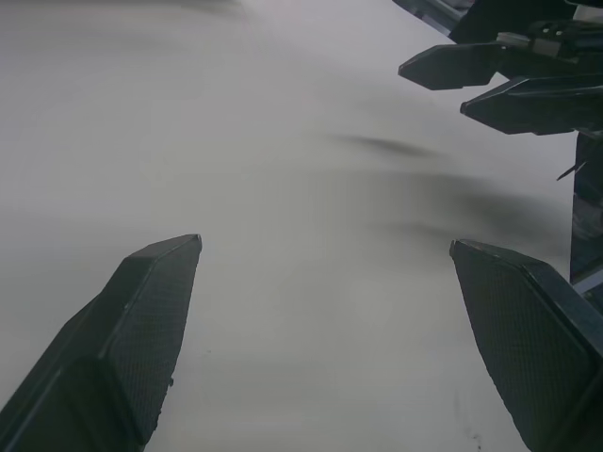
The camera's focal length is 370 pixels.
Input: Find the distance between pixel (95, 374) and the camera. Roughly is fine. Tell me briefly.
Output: Around 0.06 metres.
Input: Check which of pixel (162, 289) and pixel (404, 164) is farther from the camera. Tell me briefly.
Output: Pixel (404, 164) is further away.
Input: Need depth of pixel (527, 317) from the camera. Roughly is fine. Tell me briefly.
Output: 0.07 metres or so.
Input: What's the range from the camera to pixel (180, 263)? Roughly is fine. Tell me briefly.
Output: Roughly 0.09 metres from the viewpoint.
